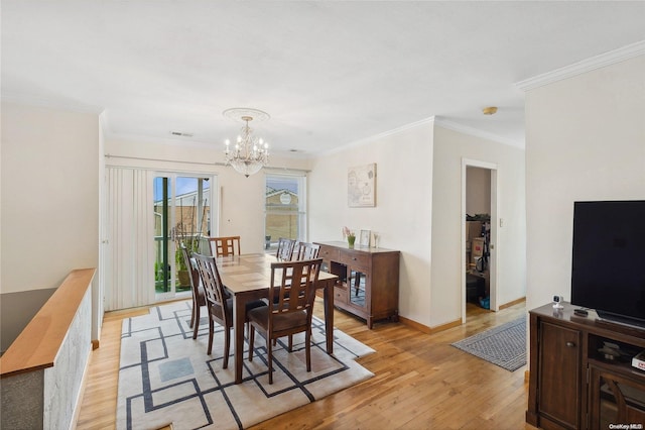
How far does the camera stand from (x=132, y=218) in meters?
4.37

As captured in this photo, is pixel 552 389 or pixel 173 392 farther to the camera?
pixel 173 392

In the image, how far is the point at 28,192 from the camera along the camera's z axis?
2.88 metres

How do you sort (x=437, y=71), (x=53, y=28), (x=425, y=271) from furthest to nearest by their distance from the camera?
(x=425, y=271), (x=437, y=71), (x=53, y=28)

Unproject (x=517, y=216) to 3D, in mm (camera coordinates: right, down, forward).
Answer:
(2915, 23, 4484)

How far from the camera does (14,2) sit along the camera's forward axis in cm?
154

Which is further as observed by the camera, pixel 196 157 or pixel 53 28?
pixel 196 157

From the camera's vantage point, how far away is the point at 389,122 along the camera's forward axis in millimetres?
3660

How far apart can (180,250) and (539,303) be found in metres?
4.73

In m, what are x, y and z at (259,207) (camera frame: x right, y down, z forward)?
(-1.13, -0.14, 5.40)

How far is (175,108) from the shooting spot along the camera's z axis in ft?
10.4

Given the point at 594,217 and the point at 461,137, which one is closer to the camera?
the point at 594,217

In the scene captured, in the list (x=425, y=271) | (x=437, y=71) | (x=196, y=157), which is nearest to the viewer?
(x=437, y=71)

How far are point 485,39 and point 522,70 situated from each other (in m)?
0.63

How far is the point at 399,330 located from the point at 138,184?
4.15 metres

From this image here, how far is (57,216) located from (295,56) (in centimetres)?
284

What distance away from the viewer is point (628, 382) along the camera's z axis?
160 centimetres

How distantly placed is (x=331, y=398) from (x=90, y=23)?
9.51 feet

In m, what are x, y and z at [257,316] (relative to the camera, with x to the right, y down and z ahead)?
(-0.57, 0.89, 2.64)

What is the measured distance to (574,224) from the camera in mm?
2008

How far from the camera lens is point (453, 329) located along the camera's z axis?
363cm

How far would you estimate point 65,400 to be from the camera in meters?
1.72

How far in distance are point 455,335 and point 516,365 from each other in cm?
75
